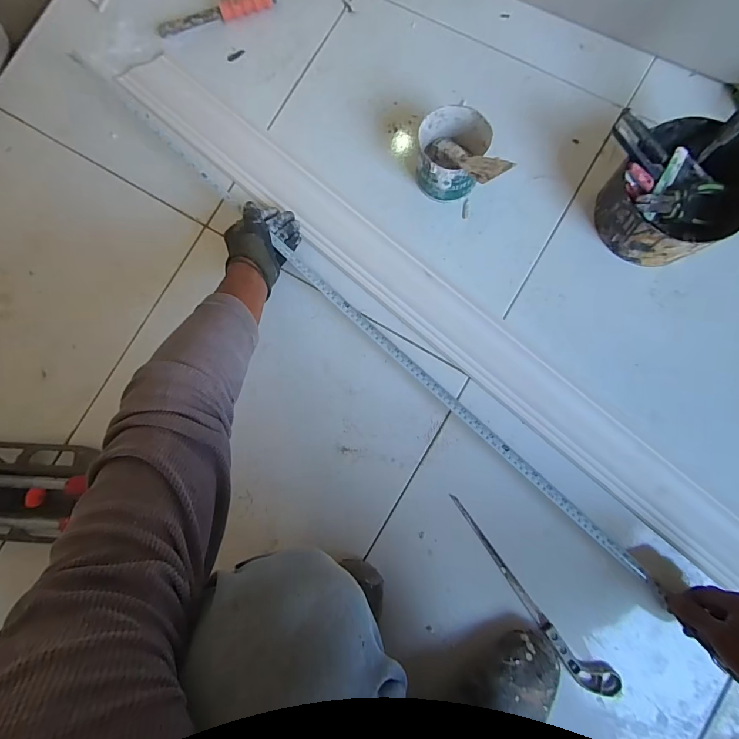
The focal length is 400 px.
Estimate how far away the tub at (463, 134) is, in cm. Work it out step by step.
Opposite edges: (453, 104), (453, 201)
Physical size ≈ 14.6 cm
Apparent size = 201 − 104 = 97 px
Depth = focal length × physical size ÷ apparent size = 400 × 14.6 ÷ 97 = 60.2 cm
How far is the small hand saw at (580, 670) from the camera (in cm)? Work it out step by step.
Opposite edges: (450, 496), (621, 684)
Physical size ≈ 36.0 cm
Apparent size = √((621 − 450)² + (684 − 496)²) = 254 px
Depth = focal length × physical size ÷ apparent size = 400 × 36.0 ÷ 254 = 56.7 cm
